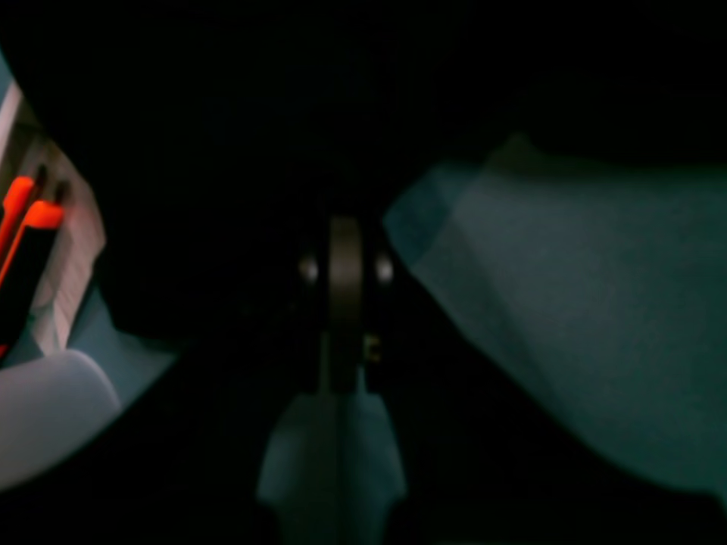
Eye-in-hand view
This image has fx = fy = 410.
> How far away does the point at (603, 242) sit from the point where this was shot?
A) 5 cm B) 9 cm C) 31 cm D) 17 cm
B
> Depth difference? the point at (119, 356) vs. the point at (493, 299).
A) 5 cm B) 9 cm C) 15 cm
B
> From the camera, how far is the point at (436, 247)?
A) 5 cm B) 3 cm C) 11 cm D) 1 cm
C
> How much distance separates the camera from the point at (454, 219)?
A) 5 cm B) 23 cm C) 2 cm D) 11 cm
D
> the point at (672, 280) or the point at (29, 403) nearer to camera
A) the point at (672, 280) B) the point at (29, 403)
A
